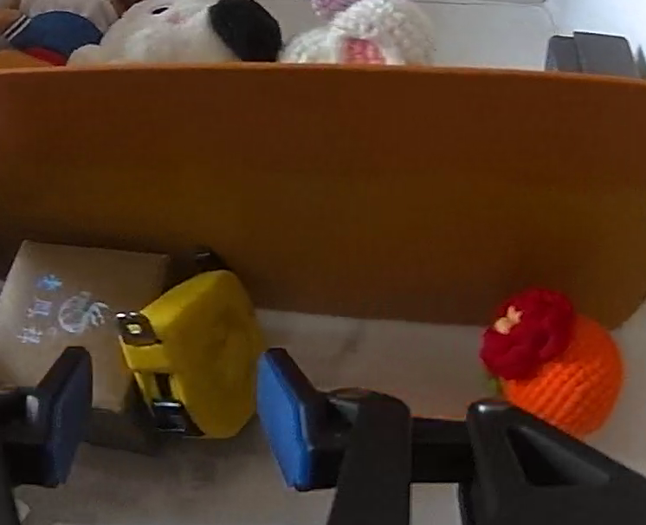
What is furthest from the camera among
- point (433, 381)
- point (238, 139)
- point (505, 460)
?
point (433, 381)

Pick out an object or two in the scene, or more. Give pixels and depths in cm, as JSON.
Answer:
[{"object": "yellow tape measure", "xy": [191, 350], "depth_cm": 18.6}, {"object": "red flower", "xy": [532, 332], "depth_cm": 19.3}, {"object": "small bear doll", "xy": [47, 27], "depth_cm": 25.6}, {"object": "crocheted white toy", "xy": [365, 31], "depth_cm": 22.1}, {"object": "grey block", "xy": [593, 53], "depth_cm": 21.6}, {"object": "black ear", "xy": [247, 27], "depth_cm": 24.2}]

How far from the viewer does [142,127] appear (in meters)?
0.173

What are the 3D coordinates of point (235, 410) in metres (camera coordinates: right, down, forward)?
(-0.027, 0.047, 0.203)

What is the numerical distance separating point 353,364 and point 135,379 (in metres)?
0.082

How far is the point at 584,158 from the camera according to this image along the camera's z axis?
0.548ft

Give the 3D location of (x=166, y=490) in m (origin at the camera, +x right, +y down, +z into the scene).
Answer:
(-0.051, 0.079, 0.210)

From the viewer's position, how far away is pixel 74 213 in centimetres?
21.1

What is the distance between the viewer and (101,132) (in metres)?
0.176

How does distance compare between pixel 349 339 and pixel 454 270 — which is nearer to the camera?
pixel 454 270

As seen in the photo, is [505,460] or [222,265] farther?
[222,265]

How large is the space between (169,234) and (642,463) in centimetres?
19.0

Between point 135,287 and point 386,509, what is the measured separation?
0.508 ft

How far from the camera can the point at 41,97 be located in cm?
16.6

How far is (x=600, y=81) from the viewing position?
0.146 m

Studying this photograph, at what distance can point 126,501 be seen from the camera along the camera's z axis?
0.207m

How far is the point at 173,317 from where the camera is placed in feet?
0.601

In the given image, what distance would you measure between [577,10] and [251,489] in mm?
269
